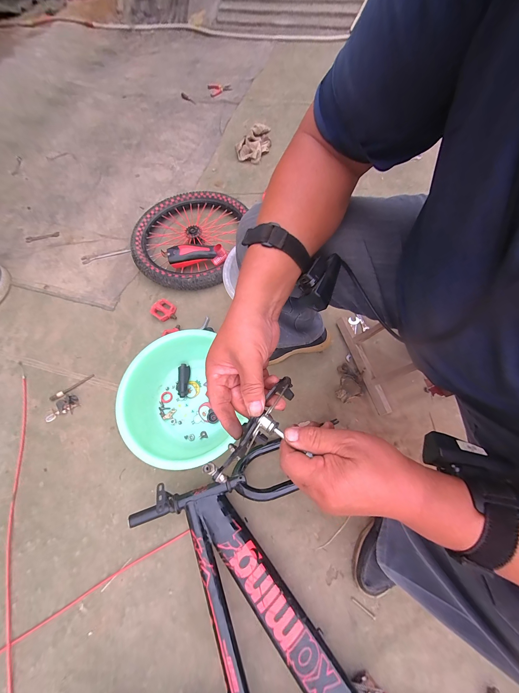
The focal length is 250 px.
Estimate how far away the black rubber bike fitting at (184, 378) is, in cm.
77.6
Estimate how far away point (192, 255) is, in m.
0.887
